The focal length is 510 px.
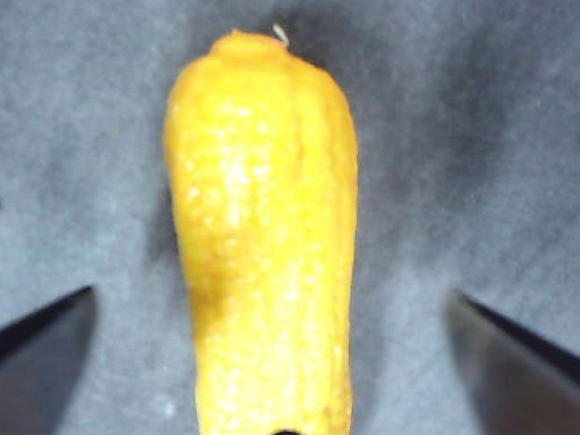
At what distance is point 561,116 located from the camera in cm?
13.5

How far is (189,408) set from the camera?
0.163m

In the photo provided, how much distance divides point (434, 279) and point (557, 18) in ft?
0.245

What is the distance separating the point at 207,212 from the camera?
0.105 metres

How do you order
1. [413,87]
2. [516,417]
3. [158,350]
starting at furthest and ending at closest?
[158,350]
[413,87]
[516,417]

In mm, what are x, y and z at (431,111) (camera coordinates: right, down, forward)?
(37, -28, 135)

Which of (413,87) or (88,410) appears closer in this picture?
(413,87)

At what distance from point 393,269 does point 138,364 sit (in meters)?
0.083

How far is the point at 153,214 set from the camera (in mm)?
145

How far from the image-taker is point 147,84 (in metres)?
0.135

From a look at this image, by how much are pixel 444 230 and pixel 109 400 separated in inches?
4.52

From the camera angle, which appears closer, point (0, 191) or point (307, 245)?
point (307, 245)

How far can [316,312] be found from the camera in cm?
11.2

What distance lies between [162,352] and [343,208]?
3.23 inches

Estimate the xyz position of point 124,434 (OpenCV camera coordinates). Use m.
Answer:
(-0.053, 0.069, 0.166)

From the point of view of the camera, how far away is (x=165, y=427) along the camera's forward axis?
16.5cm

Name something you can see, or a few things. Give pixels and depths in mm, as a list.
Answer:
- corn cob [266,260]: 107 mm

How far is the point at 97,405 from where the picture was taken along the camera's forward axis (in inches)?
6.44
